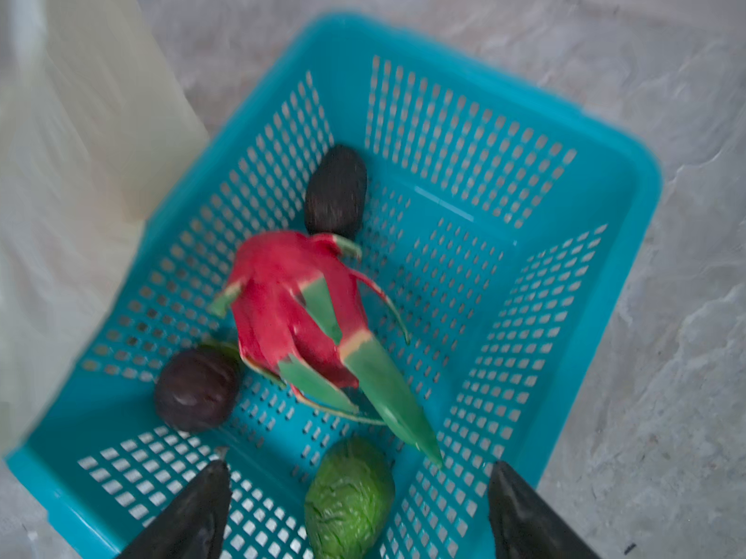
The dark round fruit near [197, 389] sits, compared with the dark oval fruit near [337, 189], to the left in the photo.
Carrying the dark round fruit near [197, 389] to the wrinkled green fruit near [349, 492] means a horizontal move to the right in the frame.
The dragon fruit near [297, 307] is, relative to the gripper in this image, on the left.
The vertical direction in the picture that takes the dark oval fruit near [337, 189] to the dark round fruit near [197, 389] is down.
